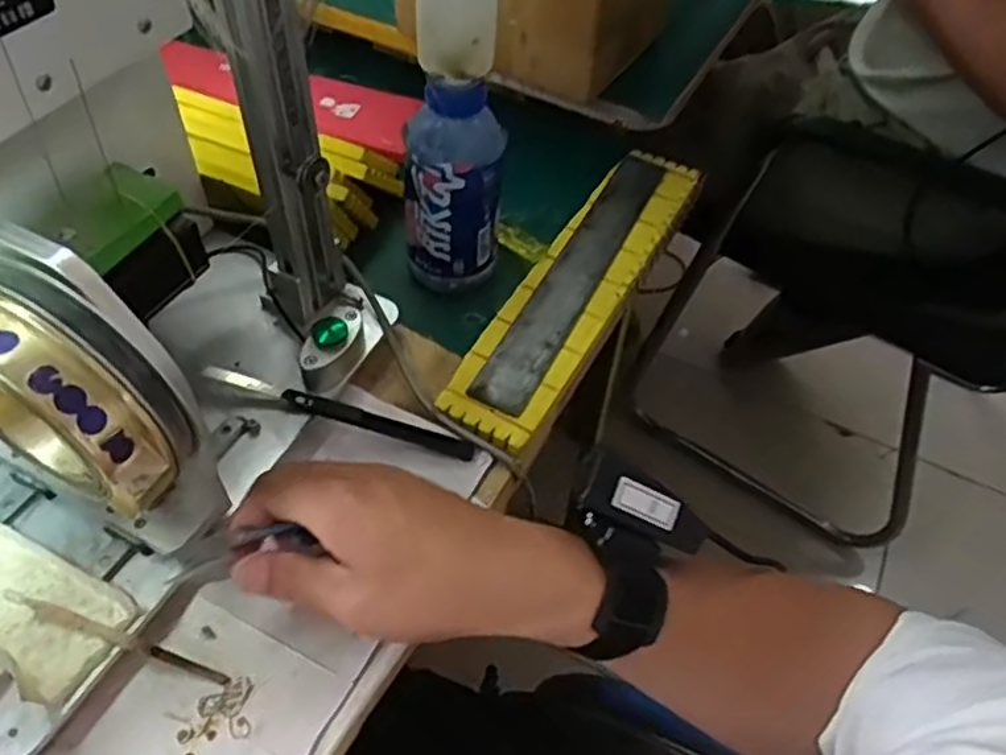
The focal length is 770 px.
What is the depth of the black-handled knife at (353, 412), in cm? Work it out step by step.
Edge pixels: (200, 371), (475, 452)
Real size across the line of sight ≈ 18.4 cm
Size in pixels = √((475 − 200)² + (452 − 371)²) = 287 px
Depth = focal length × real size ÷ size in pixels = 770 × 18.4 ÷ 287 = 49.4 cm
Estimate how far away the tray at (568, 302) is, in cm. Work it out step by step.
Edge pixels: (673, 164), (474, 432)
Real size across the line of sight ≈ 26.1 cm
Size in pixels = √((673 − 474)² + (432 − 164)²) = 334 px
Depth = focal length × real size ÷ size in pixels = 770 × 26.1 ÷ 334 = 60.2 cm
